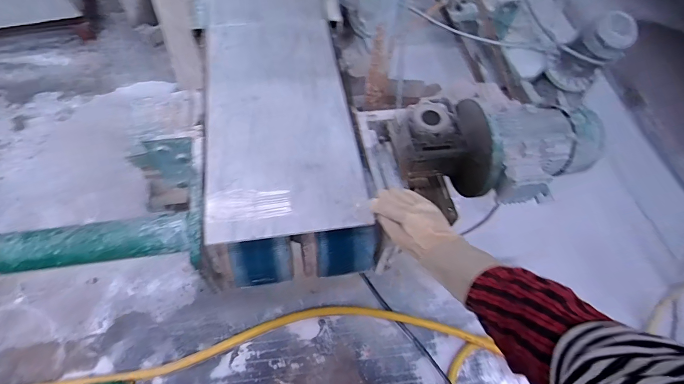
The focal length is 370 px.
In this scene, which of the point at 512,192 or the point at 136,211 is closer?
the point at 512,192

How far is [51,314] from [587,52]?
2.254m

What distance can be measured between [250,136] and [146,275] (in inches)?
35.31

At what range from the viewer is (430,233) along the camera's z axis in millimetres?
580

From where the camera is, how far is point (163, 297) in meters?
1.306

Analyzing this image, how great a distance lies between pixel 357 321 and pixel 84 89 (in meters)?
1.718

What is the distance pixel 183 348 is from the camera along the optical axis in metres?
1.228

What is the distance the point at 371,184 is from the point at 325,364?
800mm

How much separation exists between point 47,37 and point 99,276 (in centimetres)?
146.5

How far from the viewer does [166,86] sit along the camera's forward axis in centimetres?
178.1

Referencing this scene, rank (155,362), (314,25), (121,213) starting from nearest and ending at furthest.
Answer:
(314,25) < (155,362) < (121,213)

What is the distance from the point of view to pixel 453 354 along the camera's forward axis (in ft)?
4.274

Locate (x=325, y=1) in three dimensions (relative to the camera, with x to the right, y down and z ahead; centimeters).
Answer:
(-4.8, -53.3, 104.2)

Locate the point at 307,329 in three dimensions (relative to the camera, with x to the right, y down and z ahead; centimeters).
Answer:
(-12.6, 49.3, 129.8)

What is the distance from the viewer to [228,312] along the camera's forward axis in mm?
1296

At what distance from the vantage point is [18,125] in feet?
5.426

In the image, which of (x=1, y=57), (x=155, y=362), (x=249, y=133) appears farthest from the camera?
(x=1, y=57)

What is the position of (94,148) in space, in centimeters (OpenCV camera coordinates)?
(-112.9, -19.8, 164.2)

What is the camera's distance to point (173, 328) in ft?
4.159

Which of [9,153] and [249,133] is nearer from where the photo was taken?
[249,133]

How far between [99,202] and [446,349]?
1488 millimetres

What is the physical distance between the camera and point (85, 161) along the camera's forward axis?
1610 mm
